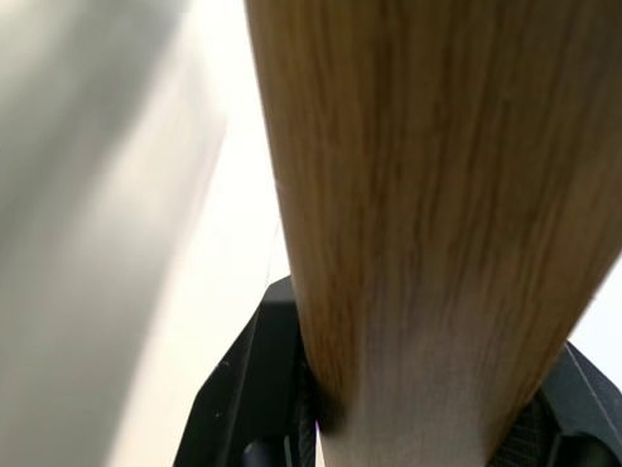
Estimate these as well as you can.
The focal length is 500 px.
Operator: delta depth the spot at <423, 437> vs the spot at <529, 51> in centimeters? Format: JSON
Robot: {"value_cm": 2.8}
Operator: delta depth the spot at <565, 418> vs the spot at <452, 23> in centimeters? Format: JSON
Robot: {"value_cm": 2.2}
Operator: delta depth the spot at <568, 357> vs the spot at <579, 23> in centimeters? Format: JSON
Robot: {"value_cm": 3.1}
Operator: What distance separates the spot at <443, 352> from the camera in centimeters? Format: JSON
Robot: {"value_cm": 5.3}
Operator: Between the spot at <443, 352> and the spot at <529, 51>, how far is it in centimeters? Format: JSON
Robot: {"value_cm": 3.2}
